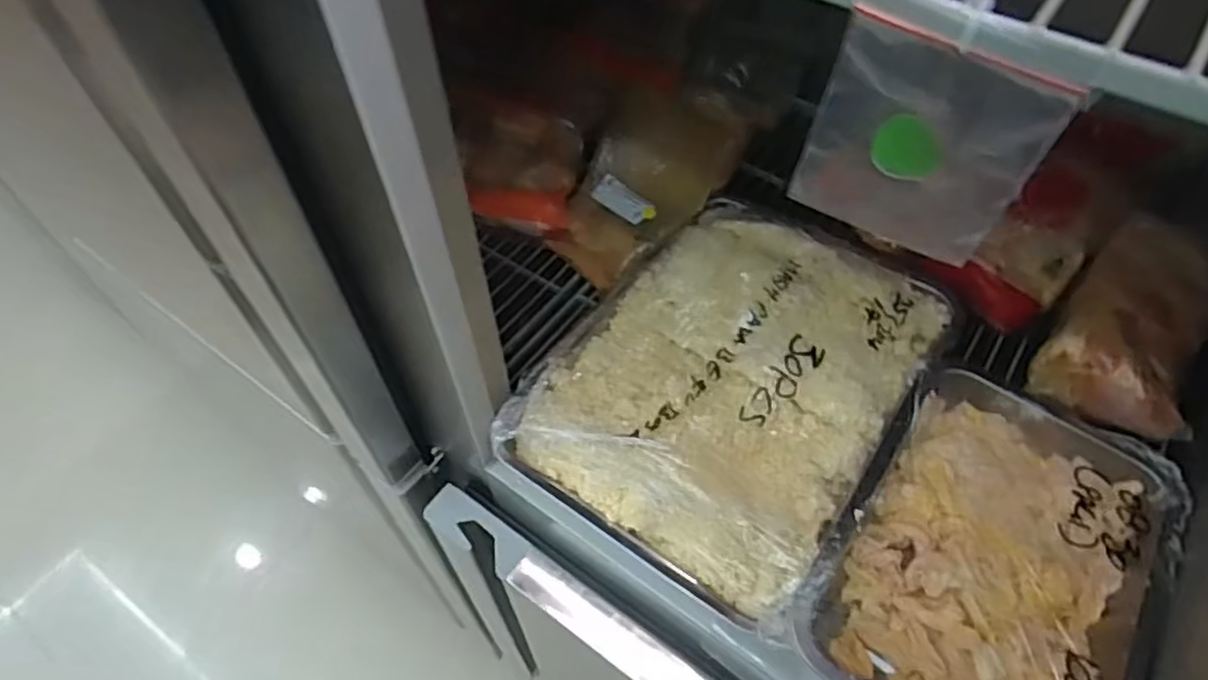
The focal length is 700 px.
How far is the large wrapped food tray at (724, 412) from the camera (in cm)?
60.9
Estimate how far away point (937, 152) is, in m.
0.240
